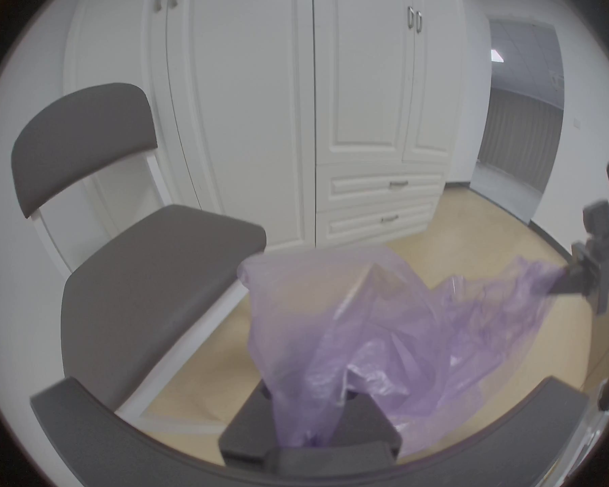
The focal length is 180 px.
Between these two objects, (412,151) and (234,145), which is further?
(412,151)

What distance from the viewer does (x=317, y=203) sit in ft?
2.124

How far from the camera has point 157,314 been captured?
157 mm

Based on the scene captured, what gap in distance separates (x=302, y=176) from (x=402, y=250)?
2.199 feet

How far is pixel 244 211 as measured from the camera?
0.580m

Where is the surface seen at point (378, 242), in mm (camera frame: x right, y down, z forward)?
(400, -7, 907)

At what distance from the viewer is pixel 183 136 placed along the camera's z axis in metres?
0.378

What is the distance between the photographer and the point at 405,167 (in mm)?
661

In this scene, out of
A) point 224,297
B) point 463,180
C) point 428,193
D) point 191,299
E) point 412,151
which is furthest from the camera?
point 463,180

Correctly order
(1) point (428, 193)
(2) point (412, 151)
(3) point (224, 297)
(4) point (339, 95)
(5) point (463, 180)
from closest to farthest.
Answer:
(3) point (224, 297) → (4) point (339, 95) → (2) point (412, 151) → (1) point (428, 193) → (5) point (463, 180)

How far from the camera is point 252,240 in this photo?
26.3 cm

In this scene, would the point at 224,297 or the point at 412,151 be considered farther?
the point at 412,151

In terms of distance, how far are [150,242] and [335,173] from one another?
0.570 meters

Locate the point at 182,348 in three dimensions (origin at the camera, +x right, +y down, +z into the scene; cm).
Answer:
(-16.2, 13.8, 18.2)

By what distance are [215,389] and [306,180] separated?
0.738 meters

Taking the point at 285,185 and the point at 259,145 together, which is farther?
the point at 285,185

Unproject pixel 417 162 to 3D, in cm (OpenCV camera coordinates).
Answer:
(51.3, -37.1, 66.4)

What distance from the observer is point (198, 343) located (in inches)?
8.17

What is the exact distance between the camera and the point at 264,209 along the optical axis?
23.62 inches

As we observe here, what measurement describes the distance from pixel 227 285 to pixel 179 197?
0.438m

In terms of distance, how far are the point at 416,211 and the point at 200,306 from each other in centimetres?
102.9

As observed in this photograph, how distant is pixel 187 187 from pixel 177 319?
0.456 meters

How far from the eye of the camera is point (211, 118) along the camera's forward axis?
378 millimetres
